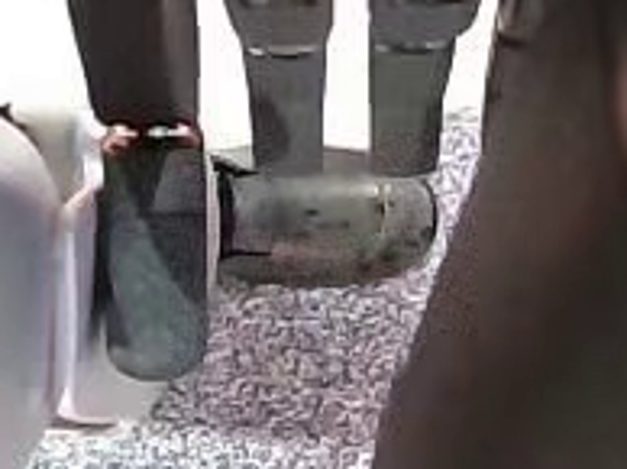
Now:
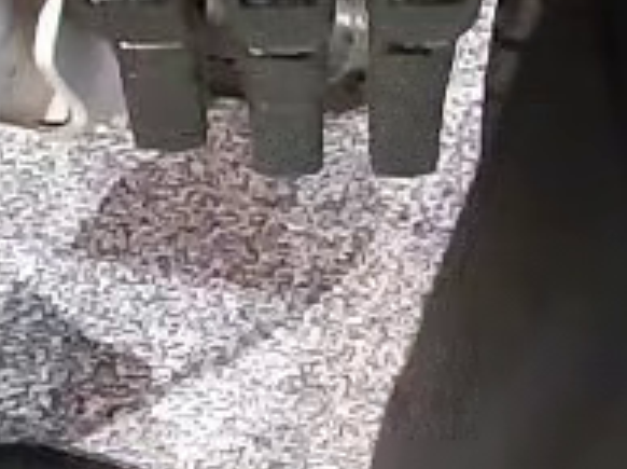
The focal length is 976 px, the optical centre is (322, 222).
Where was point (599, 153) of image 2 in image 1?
on the gripper
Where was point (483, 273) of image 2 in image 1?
on the gripper
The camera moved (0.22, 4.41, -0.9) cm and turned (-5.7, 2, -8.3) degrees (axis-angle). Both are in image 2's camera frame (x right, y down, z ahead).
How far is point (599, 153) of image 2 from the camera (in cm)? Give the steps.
In image 1: it moves with the camera, so can't triangulate
Estimated depth: about 6.1 cm
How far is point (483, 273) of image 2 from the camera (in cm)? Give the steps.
In image 1: it moves with the camera, so can't triangulate
Estimated depth: about 7.5 cm
